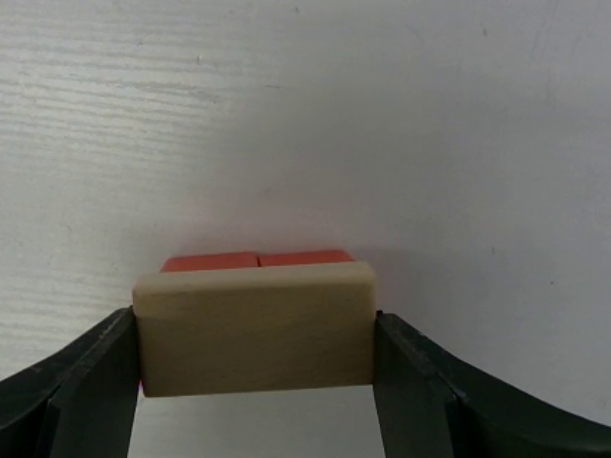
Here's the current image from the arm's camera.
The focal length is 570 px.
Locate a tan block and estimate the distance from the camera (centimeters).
(x=254, y=330), 14.1 centimetres
